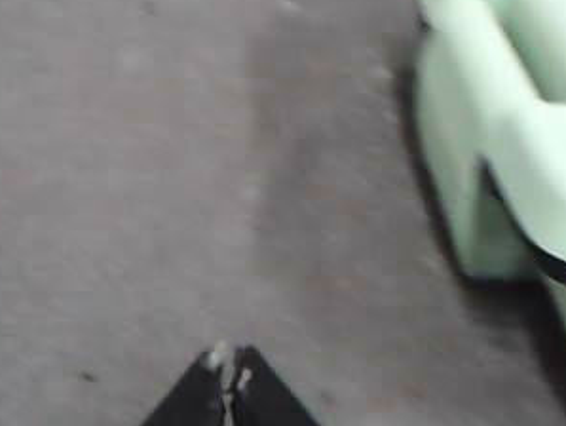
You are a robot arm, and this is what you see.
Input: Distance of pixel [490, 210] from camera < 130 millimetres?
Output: No
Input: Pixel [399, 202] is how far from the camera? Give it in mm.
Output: 344 millimetres
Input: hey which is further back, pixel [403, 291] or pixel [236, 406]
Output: Pixel [403, 291]
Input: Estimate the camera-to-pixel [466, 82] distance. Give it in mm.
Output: 292 millimetres
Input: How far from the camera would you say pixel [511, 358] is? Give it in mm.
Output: 287 millimetres
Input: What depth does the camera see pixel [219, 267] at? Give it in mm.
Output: 304 millimetres
